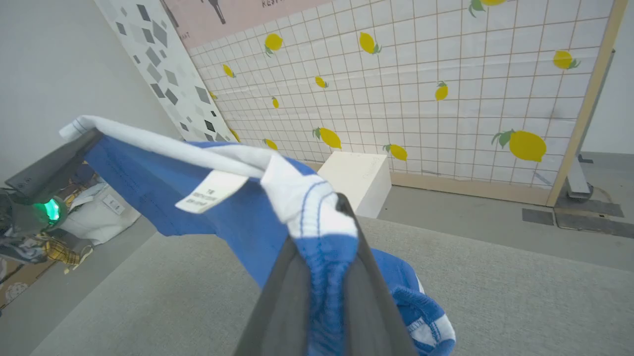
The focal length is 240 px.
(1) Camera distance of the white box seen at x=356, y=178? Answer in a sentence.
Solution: In camera coordinates, the white box seen at x=356, y=178 has a depth of 798 mm.
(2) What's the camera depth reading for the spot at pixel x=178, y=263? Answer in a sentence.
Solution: From where the picture was taken, the spot at pixel x=178, y=263 is about 410 mm away.
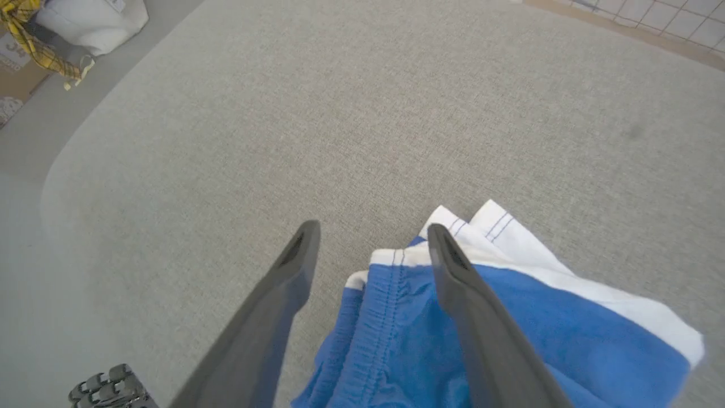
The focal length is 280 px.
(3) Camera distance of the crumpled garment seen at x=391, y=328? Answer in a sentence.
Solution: In camera coordinates, the crumpled garment seen at x=391, y=328 has a depth of 138 mm.
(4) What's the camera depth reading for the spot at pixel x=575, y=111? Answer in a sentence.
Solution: From where the picture was taken, the spot at pixel x=575, y=111 is about 203 mm away.
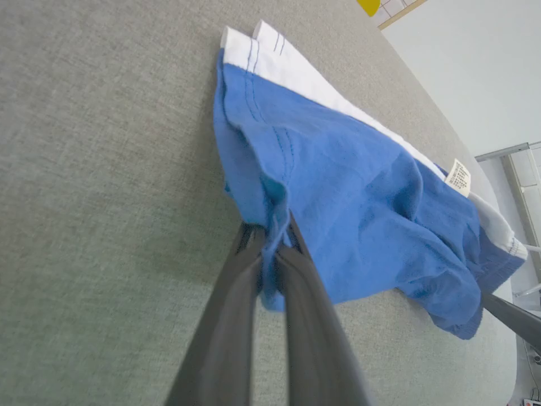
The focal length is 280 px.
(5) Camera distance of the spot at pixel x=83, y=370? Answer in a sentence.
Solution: In camera coordinates, the spot at pixel x=83, y=370 has a depth of 115 mm.
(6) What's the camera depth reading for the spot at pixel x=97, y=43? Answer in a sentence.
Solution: From where the picture was taken, the spot at pixel x=97, y=43 is about 125 mm away.
